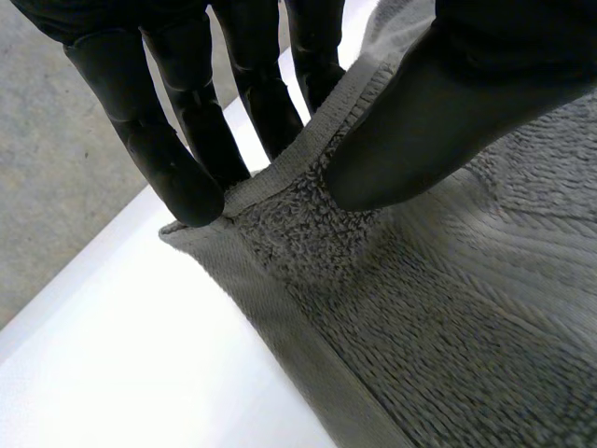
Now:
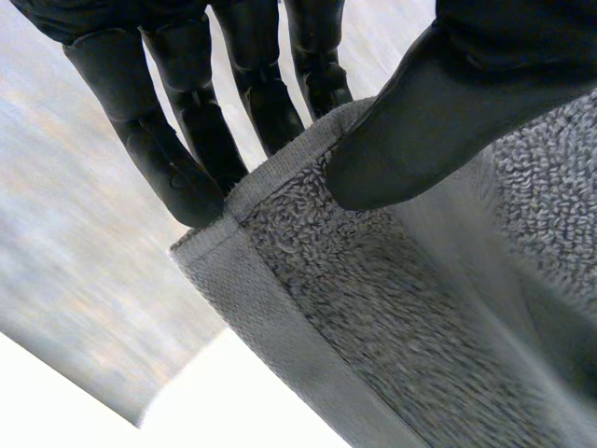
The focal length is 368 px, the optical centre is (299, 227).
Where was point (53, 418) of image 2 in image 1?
out of view
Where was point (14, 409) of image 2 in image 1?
out of view
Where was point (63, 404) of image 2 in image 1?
out of view
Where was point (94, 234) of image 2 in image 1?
out of view
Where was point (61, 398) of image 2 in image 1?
out of view
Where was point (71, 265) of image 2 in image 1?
out of view
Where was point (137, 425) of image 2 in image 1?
out of view
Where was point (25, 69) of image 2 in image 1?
out of view
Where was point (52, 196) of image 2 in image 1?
out of view
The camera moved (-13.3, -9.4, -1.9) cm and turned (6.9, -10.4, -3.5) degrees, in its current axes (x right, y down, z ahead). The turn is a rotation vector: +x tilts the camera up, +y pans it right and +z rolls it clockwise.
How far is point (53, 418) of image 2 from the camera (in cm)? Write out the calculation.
Same point in image 1: out of view, so can't triangulate
Depth ≈ 50.1 cm
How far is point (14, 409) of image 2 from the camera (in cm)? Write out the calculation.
Same point in image 1: out of view, so can't triangulate
Depth ≈ 46.5 cm
